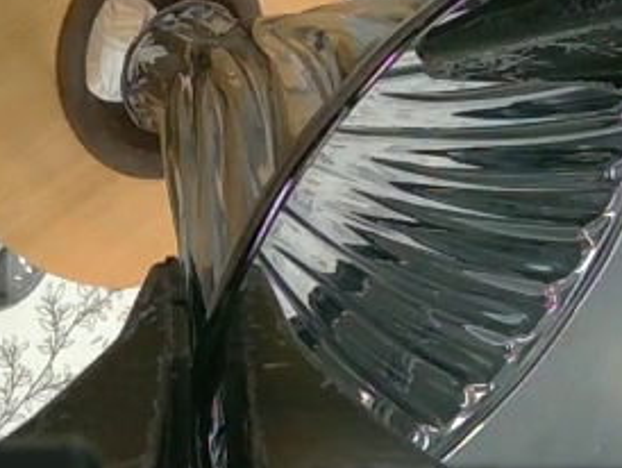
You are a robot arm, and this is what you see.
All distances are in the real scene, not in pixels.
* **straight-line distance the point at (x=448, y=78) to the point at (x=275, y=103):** 6 centimetres
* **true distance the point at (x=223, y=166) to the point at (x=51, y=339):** 23 centimetres
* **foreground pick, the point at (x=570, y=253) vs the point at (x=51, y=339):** the point at (x=570, y=253)
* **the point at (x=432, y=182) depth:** 19 centimetres
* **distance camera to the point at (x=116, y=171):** 22 centimetres
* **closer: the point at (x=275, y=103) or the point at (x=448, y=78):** the point at (x=275, y=103)
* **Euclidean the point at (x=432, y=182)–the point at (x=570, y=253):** 3 centimetres
